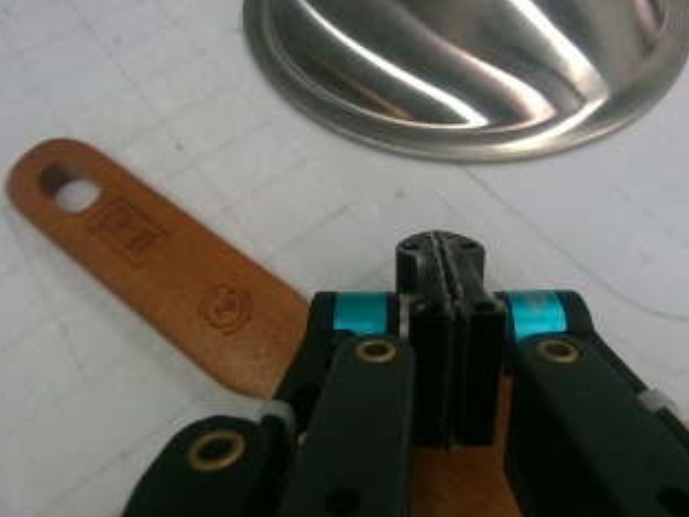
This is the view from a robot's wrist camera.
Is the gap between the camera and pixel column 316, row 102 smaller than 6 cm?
no
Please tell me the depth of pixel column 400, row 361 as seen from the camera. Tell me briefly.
7 cm from the camera.
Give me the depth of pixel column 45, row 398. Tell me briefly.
11 cm.
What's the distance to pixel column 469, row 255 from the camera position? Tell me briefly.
Depth: 9 cm.
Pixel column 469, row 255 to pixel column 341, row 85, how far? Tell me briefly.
About 8 cm, straight-line.
